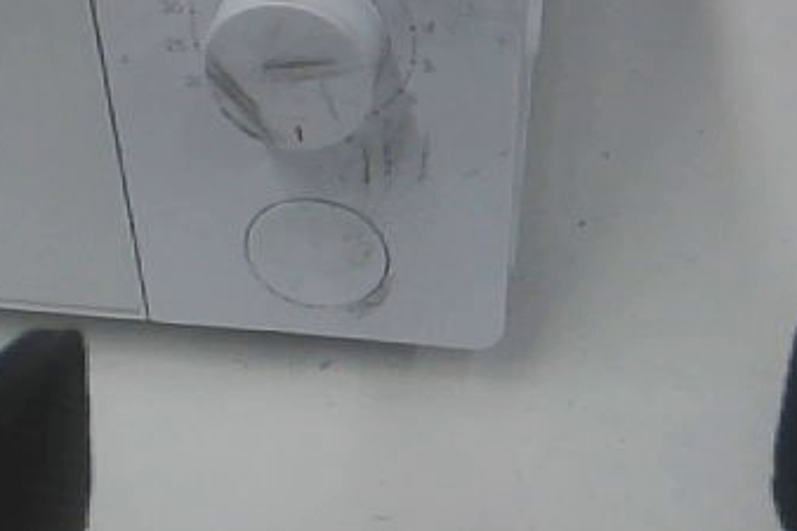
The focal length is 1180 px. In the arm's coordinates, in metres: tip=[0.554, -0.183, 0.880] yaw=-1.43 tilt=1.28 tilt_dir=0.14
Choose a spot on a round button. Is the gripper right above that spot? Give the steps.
Round button: pixel (321, 256)
Spot straight below the gripper: below the image
Error right in the image ≈ -0.022 m
Error up in the image ≈ 0.128 m
Image right, in the arm's axes = (cos(yaw), sin(yaw)) = (cos(-1.43), sin(-1.43)) = (0.140, -0.990)
Image up, in the arm's axes = (-sin(yaw), cos(yaw)) = (0.990, 0.140)
Move = error right × image right + error up × image up = -0.022 × (0.140, -0.990) + 0.128 × (0.990, 0.140) = (0.124, 0.040) m
New position = tip + move = (0.554, -0.183) + (0.124, 0.040) = (0.678, -0.143) m
Length of the move = √(0.124² + 0.040²) = 0.130 m
Lined up (within 0.02 m)? 0.130 ≥ 0.02, so no
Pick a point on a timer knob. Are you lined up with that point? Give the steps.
Timer knob: pixel (298, 46)
Spot straight below the gripper: below the image
Error right in the image ≈ -0.025 m
Error up in the image ≈ 0.116 m
Image right, in the arm's axes = (cos(yaw), sin(yaw)) = (cos(-1.43), sin(-1.43)) = (0.140, -0.990)
Image up, in the arm's axes = (-sin(yaw), cos(yaw)) = (0.990, 0.140)
Move = error right × image right + error up × image up = -0.025 × (0.140, -0.990) + 0.116 × (0.990, 0.140) = (0.111, 0.041) m
New position = tip + move = (0.554, -0.183) + (0.111, 0.041) = (0.665, -0.142) m
Length of the move = √(0.111² + 0.041²) = 0.118 m
Lined up (within 0.02 m)? 0.118 ≥ 0.02, so no
